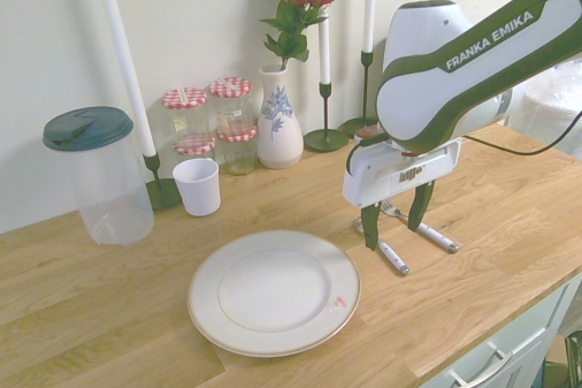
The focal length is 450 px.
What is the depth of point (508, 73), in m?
0.369
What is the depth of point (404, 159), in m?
0.620
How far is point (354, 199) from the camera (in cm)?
60.7
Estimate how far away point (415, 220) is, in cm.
73.0
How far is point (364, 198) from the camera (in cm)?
61.3
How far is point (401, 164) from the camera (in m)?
0.626
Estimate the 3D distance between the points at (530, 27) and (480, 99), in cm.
6.9
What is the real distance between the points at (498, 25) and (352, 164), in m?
0.261
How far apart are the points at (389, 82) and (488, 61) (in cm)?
10.4
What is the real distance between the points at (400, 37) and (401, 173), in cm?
18.4
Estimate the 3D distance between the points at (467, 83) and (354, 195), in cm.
23.9
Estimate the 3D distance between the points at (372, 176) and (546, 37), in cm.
29.0
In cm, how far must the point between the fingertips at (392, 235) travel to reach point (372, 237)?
5.3
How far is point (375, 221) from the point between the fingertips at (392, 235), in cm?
7.5
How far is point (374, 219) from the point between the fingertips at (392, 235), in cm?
8.1
